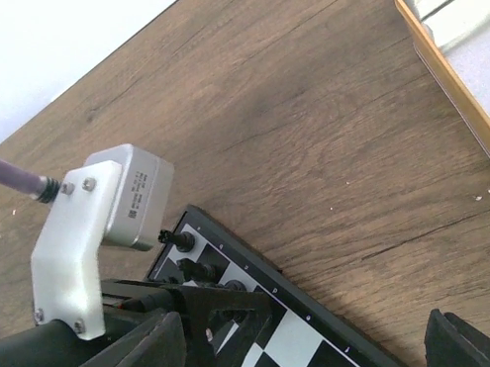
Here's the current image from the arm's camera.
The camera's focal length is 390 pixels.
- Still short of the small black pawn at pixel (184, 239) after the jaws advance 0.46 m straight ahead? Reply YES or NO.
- NO
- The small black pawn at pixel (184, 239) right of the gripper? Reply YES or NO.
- NO
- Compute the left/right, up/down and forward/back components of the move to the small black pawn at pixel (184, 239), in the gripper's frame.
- 0.097 m left, then 0.093 m down, then 0.197 m forward
